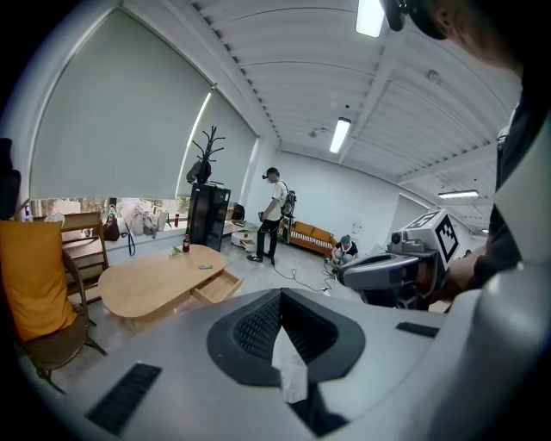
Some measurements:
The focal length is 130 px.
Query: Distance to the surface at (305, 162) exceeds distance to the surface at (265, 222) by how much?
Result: It's 1.5 metres farther away.
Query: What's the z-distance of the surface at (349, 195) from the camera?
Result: I'd estimate 3.4 metres.
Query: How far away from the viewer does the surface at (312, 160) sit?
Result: It's 3.6 metres away.
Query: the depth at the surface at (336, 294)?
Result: Depth: 1.8 metres.
